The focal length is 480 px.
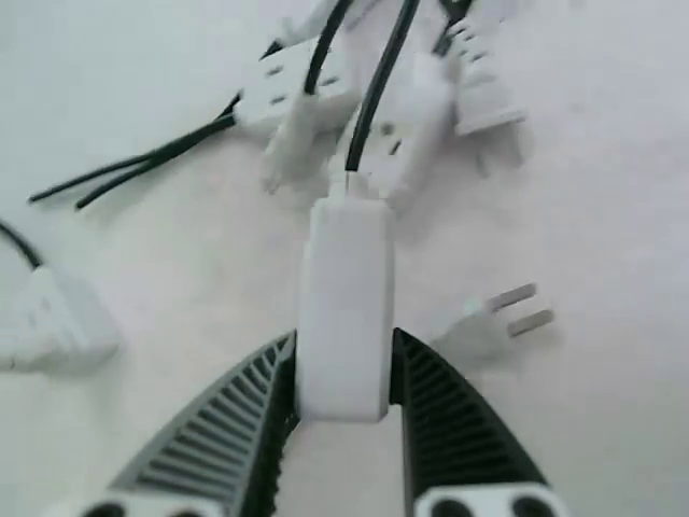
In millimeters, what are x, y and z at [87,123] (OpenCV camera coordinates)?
(-133, -70, 252)

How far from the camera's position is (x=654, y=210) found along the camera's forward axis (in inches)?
6.24

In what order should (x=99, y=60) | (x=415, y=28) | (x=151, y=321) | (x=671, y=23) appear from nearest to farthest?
1. (x=671, y=23)
2. (x=415, y=28)
3. (x=151, y=321)
4. (x=99, y=60)

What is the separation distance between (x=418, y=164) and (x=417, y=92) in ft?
0.082

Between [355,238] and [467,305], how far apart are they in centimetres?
8.2

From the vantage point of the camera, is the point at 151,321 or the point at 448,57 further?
the point at 151,321

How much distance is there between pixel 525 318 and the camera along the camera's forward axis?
171 mm

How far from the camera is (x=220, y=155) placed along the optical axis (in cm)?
22.1

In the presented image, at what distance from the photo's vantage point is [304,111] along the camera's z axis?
17.3cm

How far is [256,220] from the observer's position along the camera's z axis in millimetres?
212

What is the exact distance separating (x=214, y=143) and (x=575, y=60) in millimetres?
150

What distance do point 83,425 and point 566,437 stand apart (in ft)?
0.724

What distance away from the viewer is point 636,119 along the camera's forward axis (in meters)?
0.162

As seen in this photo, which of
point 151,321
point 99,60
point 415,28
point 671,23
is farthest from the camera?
point 99,60

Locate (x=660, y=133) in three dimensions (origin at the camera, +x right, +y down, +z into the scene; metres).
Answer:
(0.103, -0.041, 0.159)

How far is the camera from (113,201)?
9.56 inches

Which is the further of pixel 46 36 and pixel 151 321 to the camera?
pixel 46 36

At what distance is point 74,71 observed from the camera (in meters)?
0.258

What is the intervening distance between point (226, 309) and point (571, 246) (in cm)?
14.1

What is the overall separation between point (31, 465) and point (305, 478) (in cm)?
16.1

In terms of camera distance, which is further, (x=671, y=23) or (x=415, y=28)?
(x=415, y=28)

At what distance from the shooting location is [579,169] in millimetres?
167

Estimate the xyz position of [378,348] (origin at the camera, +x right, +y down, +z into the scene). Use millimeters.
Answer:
(7, 20, 109)
